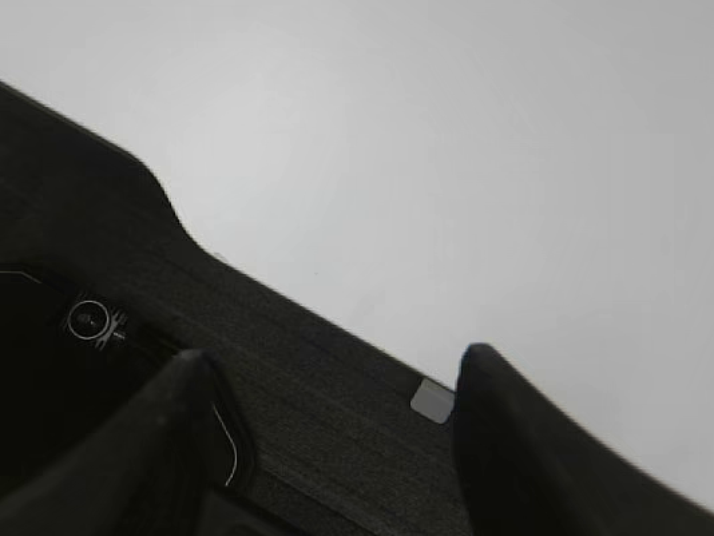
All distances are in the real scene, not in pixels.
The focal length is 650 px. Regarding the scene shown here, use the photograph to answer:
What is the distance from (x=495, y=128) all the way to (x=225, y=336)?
734 millimetres

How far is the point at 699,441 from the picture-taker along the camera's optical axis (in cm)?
31.1

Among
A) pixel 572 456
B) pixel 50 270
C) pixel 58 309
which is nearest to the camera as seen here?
pixel 572 456

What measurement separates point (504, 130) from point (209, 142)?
0.478ft

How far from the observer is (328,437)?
99.4cm

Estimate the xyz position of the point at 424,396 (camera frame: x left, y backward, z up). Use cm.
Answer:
(-10.3, -100.7, -19.6)

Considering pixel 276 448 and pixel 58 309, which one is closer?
pixel 58 309

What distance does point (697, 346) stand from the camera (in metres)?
0.318

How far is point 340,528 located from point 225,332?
33.6 cm

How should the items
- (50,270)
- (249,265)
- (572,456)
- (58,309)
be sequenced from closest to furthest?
(572,456)
(249,265)
(58,309)
(50,270)

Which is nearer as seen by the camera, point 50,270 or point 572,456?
point 572,456

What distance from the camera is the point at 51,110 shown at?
31.5cm

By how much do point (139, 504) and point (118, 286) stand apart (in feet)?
3.110

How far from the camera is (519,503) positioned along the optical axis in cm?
8.8

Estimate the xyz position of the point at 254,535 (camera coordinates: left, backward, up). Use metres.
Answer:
(0.041, -0.266, -0.107)

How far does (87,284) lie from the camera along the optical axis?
37.83 inches

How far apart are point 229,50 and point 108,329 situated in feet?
1.788

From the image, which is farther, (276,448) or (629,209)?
(276,448)

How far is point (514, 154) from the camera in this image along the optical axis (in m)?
0.326

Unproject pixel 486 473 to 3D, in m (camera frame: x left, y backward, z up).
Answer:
(-0.020, -0.103, -0.032)

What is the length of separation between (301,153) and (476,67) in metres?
0.099

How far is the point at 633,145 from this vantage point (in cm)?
33.2

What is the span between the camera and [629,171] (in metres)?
0.330
